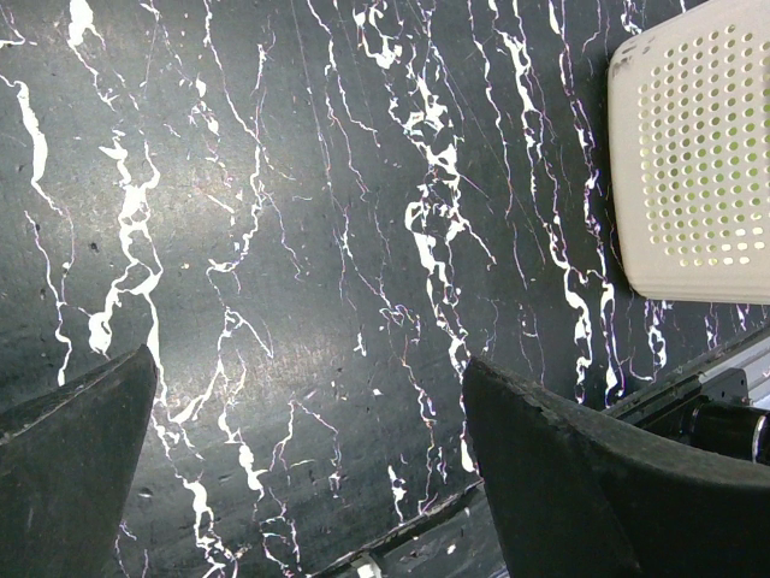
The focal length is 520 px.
Measured against the claw, the basket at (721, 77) lies right.
The camera sees the basket at a depth of 369 mm.
